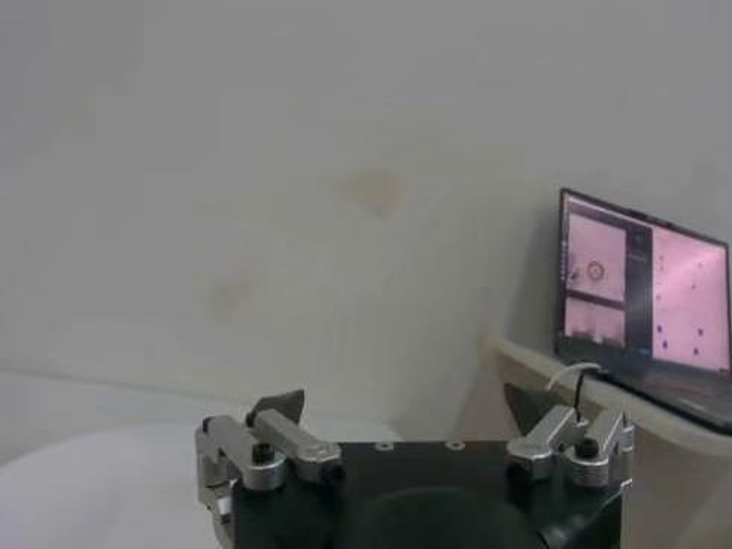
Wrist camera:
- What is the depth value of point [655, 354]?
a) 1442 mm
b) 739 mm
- b) 739 mm
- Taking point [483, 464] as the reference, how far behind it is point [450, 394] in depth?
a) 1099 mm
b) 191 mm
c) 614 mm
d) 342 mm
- c) 614 mm
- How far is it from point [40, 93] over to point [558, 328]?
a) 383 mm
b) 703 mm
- b) 703 mm
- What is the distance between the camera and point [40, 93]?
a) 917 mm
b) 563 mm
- b) 563 mm
